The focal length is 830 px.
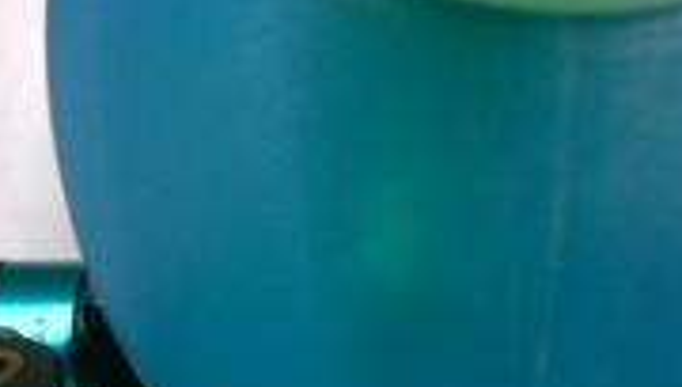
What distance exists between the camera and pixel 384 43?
4.4 centimetres

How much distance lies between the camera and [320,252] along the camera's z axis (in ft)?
0.15

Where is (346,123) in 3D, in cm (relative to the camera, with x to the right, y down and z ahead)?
(0.0, -0.4, 4.5)

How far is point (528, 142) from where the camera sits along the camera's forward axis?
0.146 ft

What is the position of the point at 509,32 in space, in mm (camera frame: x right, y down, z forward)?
(9, -8, 43)

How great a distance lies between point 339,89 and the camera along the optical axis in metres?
0.04

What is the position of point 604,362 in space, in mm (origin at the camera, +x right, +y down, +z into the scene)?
(15, 10, 49)

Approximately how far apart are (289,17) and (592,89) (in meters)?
0.02

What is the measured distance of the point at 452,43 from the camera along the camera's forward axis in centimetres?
4.4

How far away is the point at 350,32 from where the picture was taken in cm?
4.4

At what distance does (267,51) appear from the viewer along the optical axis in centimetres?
4.5

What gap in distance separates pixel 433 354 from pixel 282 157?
1.5cm

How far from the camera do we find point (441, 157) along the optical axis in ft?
0.15

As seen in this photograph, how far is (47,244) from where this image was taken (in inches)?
9.32
